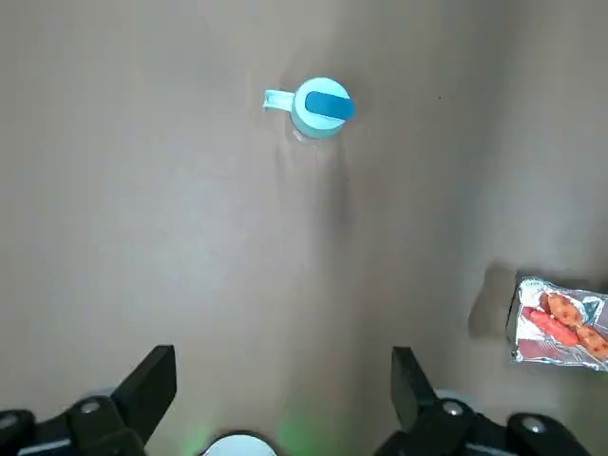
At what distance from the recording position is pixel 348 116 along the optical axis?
39.8 cm

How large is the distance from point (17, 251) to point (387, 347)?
653 mm

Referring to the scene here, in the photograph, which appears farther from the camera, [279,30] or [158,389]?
[279,30]

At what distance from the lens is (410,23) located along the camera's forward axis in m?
0.56

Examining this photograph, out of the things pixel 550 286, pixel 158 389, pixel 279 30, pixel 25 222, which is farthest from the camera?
pixel 550 286

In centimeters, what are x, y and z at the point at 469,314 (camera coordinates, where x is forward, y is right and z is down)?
(67.2, 30.0, 15.0)

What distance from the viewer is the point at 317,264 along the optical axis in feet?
2.08

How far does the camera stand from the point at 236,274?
2.068 ft

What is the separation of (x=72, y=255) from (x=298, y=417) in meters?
0.50

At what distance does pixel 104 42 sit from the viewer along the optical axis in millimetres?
541

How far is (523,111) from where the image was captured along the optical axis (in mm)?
598

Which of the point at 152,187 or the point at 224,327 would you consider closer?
the point at 152,187

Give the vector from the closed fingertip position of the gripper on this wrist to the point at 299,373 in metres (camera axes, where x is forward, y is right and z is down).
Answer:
(0.522, -0.003, 0.209)

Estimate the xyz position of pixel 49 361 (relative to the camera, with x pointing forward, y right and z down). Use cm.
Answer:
(64.6, -45.2, 22.7)

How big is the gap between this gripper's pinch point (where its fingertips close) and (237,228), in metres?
0.47

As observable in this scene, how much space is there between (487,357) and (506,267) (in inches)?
7.07

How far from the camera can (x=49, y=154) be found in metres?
0.57

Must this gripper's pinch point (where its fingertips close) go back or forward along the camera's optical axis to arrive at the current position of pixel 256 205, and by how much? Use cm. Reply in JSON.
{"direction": "forward", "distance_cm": 45.1}

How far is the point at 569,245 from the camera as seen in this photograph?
653 millimetres

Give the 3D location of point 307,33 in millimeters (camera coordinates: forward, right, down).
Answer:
(555, 3, -302)

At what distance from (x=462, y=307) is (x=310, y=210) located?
33.1 cm

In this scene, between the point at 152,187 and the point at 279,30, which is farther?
the point at 152,187

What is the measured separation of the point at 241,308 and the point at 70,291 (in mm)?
290

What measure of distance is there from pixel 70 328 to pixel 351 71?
63.7 cm

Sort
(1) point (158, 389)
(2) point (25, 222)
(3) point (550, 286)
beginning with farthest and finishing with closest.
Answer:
(3) point (550, 286)
(2) point (25, 222)
(1) point (158, 389)

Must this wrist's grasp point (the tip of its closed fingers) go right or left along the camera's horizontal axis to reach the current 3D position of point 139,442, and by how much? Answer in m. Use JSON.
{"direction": "left", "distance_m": 0.027}

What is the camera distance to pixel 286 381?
68.0 centimetres
